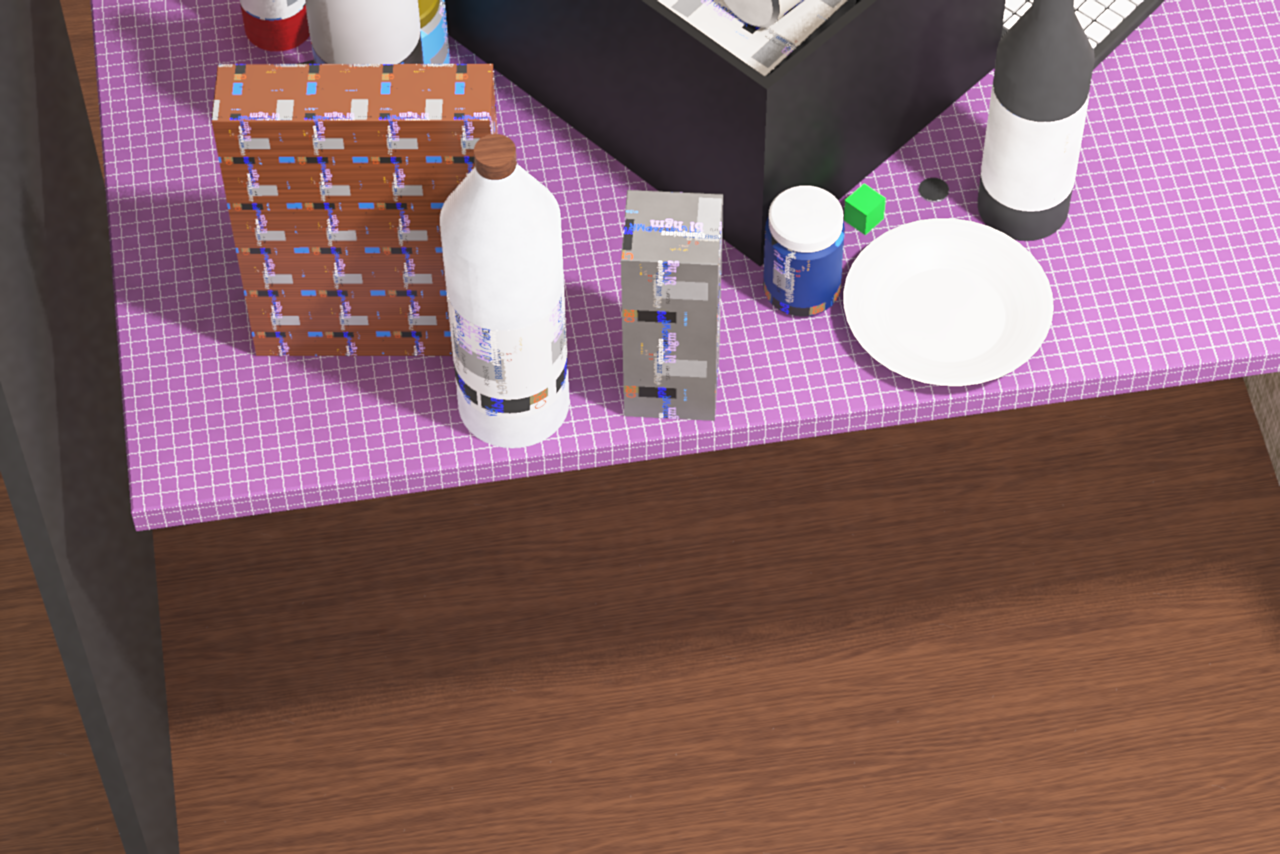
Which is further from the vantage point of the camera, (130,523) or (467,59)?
(130,523)

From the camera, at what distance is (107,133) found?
2.573 metres

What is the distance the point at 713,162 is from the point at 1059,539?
1040mm

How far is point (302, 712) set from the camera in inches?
126.73

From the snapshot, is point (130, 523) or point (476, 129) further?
point (130, 523)

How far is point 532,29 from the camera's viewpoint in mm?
2515

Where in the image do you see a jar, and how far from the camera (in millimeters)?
[803, 251], 2383 millimeters

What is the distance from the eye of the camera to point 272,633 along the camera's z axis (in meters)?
3.274

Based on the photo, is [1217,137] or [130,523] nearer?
[1217,137]

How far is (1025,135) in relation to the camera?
94.13 inches

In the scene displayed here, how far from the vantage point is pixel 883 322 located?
2444mm

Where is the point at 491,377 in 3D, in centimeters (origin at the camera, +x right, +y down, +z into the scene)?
(-11.3, -3.8, 231.1)

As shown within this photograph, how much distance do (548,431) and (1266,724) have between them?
1.138 meters

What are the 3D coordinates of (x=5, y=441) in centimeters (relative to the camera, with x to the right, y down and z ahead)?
(-46.7, 1.1, 223.7)

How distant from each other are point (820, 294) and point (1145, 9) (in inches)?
17.05

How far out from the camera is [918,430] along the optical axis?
3.418 meters

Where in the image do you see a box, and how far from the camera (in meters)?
(671, 304), 2.276 meters

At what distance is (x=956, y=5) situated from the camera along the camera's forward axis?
2471mm

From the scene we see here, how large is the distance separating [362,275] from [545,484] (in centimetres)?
105.2
